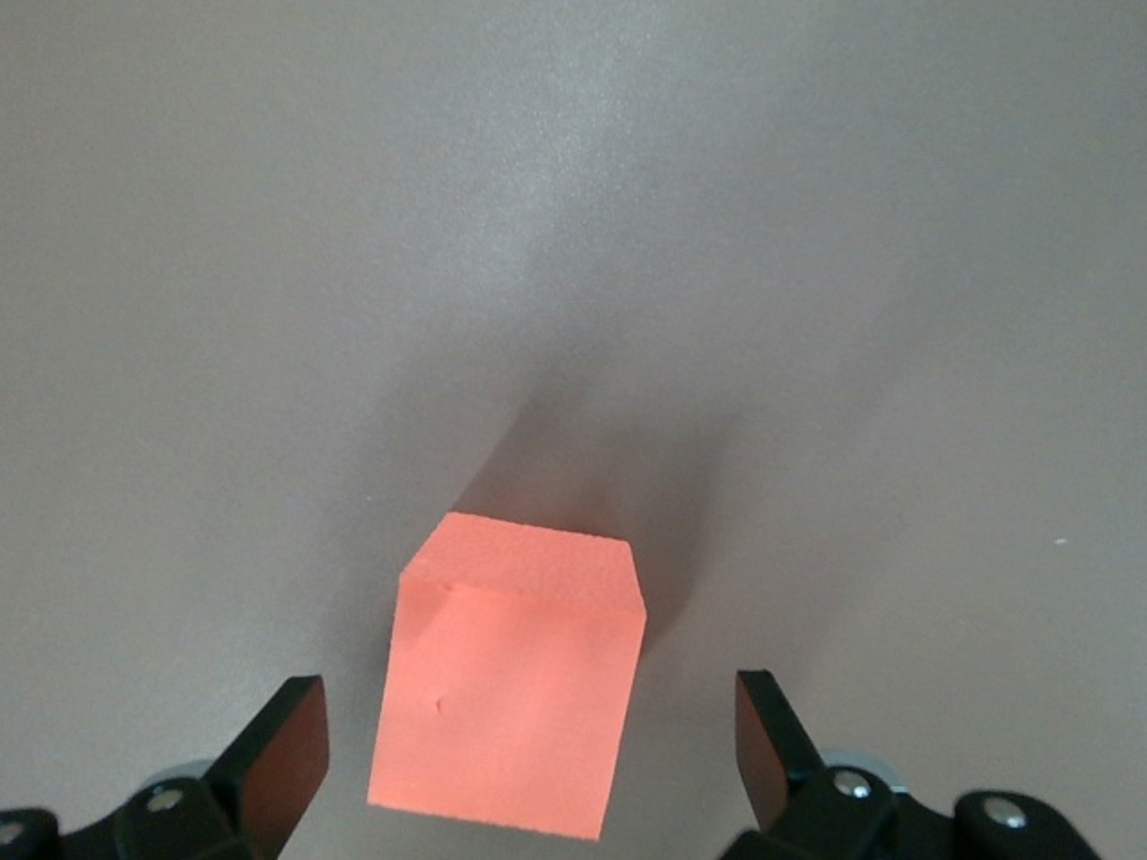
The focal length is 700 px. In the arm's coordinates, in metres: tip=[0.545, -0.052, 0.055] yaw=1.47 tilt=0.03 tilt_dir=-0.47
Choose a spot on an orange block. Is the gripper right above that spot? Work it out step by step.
Orange block: pixel (513, 678)
Going straight down, the gripper lands at: (533, 673)
Offset right in the picture: about -0.005 m
Offset up in the picture: about -0.001 m
Picture right, in the arm's axes = (cos(yaw), sin(yaw)) = (cos(1.47), sin(1.47)) = (0.101, 0.995)
Picture up, in the arm's axes = (-sin(yaw), cos(yaw)) = (-0.995, 0.101)
Move = offset right * picture right + offset up * picture up = -0.005 * (0.101, 0.995) + (-0.001) * (-0.995, 0.101) = (0.000, -0.005) m
Target = tip + move = (0.545, -0.052) + (0.000, -0.005) = (0.545, -0.057) m
Length of the move = sqrt(0.000^2 + (-0.005)^2) = 0.005 m
Lined up (within 0.02 m)? 0.005 < 0.02, so yes
